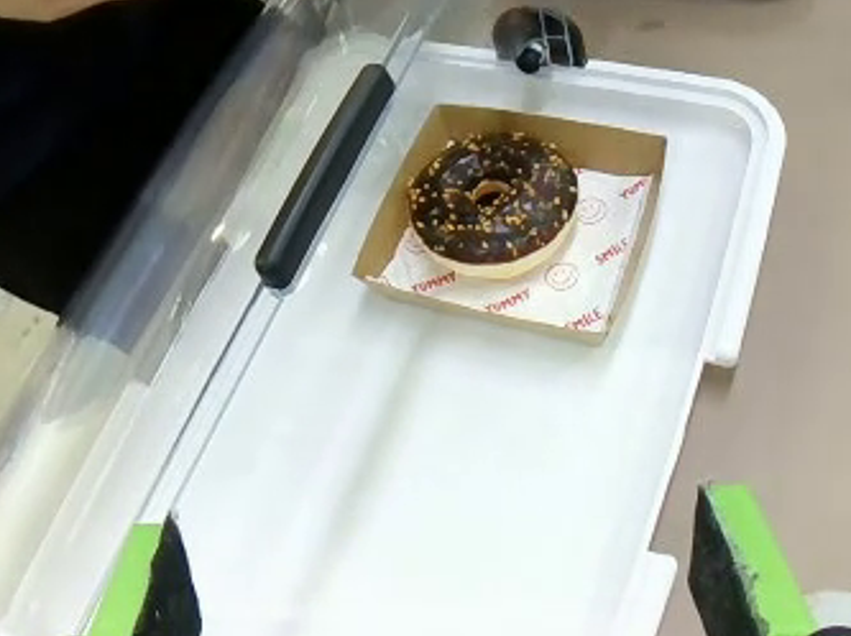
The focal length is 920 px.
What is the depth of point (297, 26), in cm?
40.3
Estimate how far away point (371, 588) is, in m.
0.415
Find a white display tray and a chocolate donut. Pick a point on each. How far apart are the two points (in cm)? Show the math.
White display tray: at (415, 496), depth ≈ 43.8 cm
Chocolate donut: at (497, 197), depth ≈ 49.6 cm
Gap in the image plane ≈ 15.4 cm
Depth gap = 49.6 − 43.8 = 5.8 cm
Total distance = √(gap in the image plane² + depth gap²) = √(15.4² + 5.8²) = 16.5 cm
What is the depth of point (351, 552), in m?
0.427
